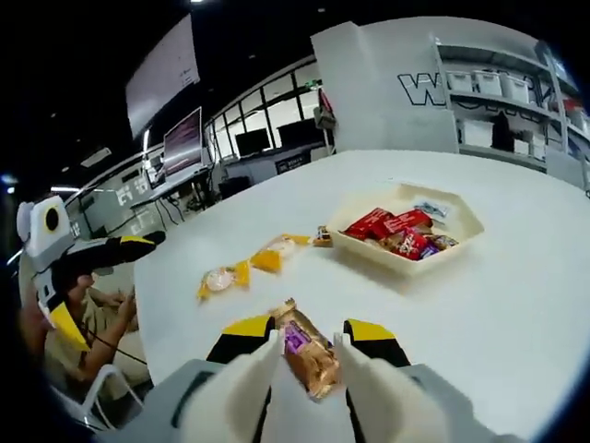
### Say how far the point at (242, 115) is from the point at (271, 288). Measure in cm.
523 cm.

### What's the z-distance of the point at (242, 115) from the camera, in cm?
416 cm.

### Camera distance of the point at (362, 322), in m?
0.10 m.

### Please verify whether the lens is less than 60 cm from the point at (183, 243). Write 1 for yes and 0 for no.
1

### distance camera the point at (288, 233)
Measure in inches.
13 in.

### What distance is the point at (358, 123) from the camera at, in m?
2.27 m.

